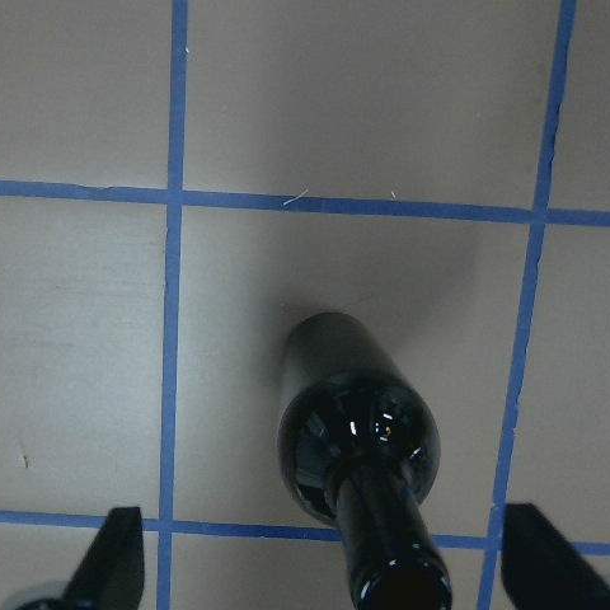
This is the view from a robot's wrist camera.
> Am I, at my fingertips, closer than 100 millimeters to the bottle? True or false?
True
